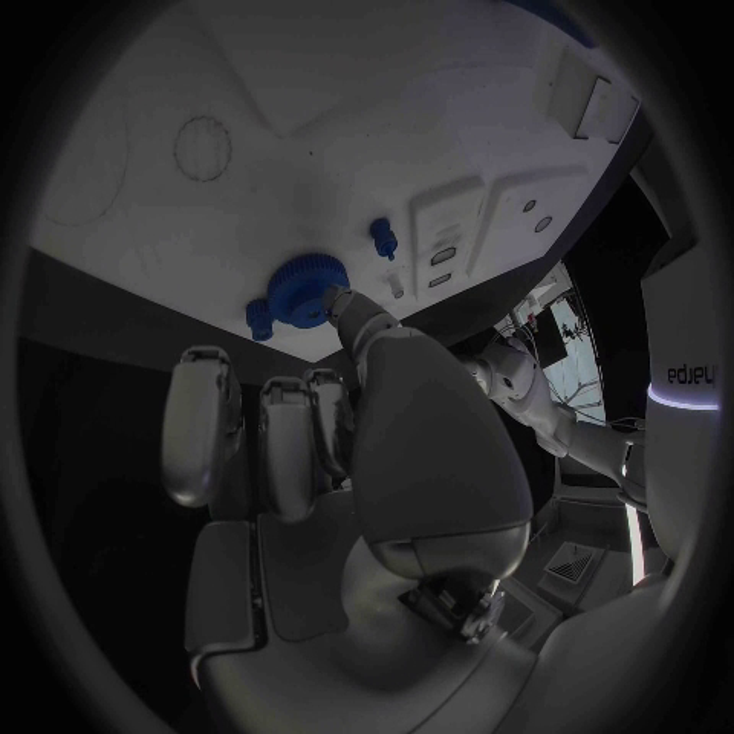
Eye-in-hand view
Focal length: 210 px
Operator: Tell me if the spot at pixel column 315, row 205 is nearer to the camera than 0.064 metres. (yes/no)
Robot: no
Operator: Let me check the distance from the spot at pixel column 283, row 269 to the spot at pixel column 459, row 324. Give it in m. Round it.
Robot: 0.41 metres
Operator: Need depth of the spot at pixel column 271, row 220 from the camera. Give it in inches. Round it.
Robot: 4 inches
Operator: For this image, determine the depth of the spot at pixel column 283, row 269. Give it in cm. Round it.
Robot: 12 centimetres
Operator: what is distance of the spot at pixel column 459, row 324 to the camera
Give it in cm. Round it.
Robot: 43 centimetres
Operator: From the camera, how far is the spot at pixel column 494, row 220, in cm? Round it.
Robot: 13 centimetres
